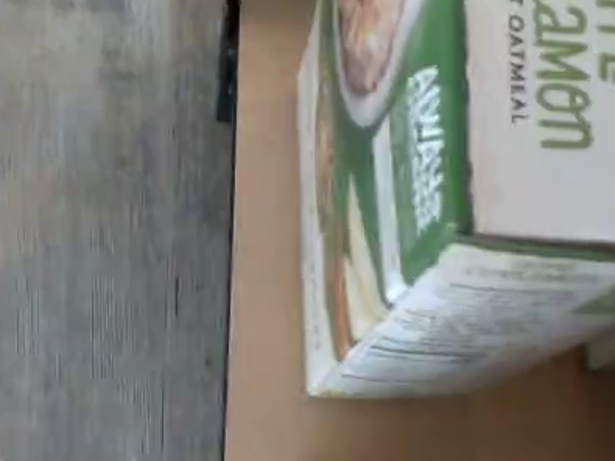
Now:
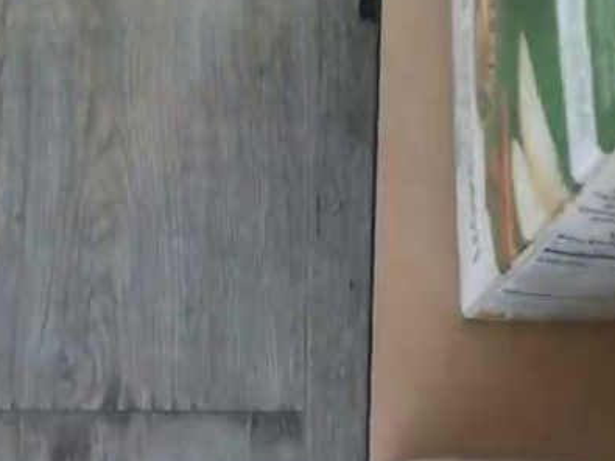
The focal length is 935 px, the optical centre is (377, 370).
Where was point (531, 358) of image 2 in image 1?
[368, 431]
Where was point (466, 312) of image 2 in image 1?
[311, 390]
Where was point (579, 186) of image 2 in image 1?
[392, 304]
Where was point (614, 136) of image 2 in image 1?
[412, 275]
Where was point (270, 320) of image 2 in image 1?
[128, 393]
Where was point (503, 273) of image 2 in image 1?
[340, 361]
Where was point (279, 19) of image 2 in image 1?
[140, 116]
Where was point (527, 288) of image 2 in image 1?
[361, 374]
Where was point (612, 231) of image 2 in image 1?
[422, 336]
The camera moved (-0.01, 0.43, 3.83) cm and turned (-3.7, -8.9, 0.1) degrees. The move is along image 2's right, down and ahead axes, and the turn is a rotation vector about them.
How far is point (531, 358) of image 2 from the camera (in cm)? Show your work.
In image 1: (368, 431)
Lens distortion: small
Corrected for the turn = (368, 431) rotated by (3.7, 8.9, -0.1) degrees = (514, 371)
Shift in x = 514 - 531 = -17 px
Pixels from centre = 514 - 377 = 137 px
Depth = (focal length * move right - pixels from centre * move ahead) / shift = (935 * (-0.01) - 137 * 3.83) / (-17) = (-9.35 - 524.71) / (-17) = -534.06 / (-17) = 31.4 cm
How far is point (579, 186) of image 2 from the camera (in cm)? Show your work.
In image 1: (392, 304)
Lens distortion: small
Corrected for the turn = (392, 304) rotated by (3.7, 8.9, -0.1) degrees = (539, 241)
Shift in y = 241 - 186 = 55 px
Pixels from centre = 241 - 370 = -129 px
Depth = (focal length * move down - pixels from centre * move ahead) / shift = (935 * 0.43 - (-129) * 3.83) / 55 = (402.05 - (-494.07)) / 55 = 896.12 / 55 = 16.3 cm
